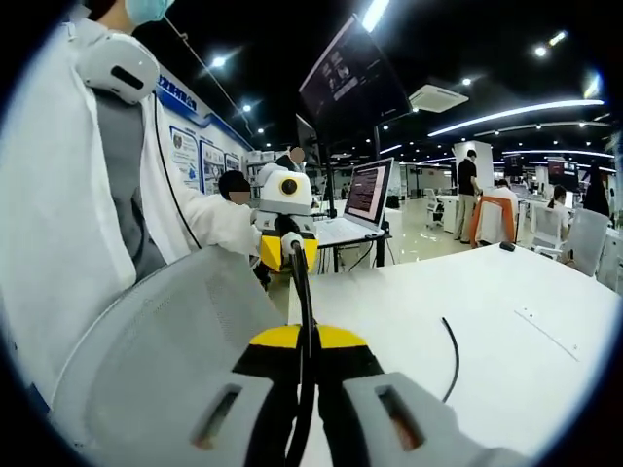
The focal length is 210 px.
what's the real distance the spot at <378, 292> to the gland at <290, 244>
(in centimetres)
About 44.9 centimetres.

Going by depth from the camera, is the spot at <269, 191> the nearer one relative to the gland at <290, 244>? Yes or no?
No.

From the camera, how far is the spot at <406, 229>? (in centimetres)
About 423.6 centimetres.

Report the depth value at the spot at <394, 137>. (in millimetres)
About 4554 millimetres.

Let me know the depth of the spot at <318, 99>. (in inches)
About 29.3 inches.

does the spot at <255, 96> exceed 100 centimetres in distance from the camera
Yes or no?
Yes.

